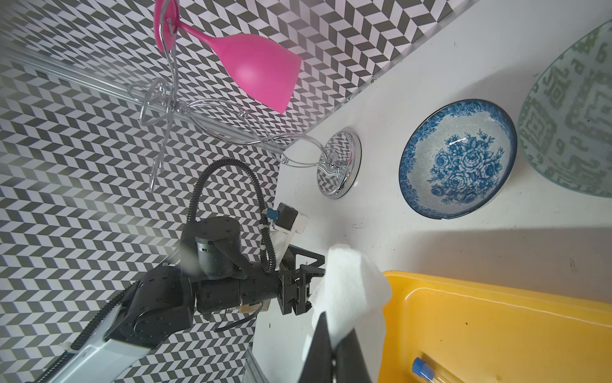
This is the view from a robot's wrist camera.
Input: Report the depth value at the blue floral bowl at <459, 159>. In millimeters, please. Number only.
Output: 256
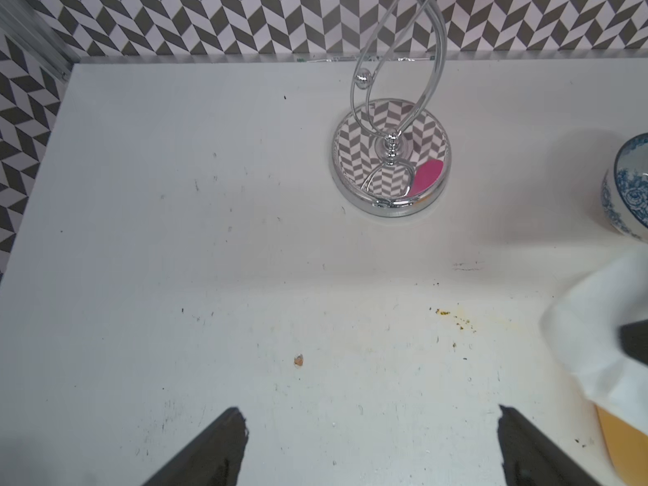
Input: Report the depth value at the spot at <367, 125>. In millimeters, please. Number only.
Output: 355
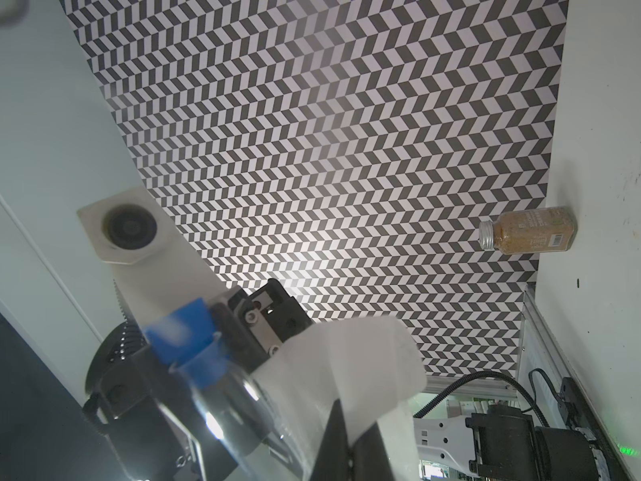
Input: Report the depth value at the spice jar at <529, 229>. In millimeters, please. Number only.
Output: 360
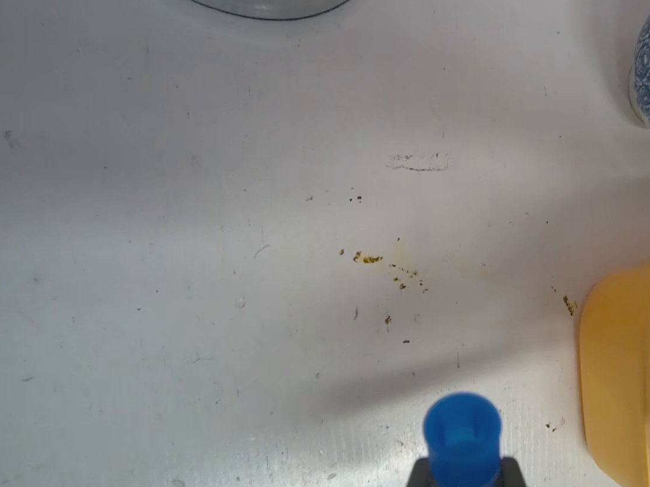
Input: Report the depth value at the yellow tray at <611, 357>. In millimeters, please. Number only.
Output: 209
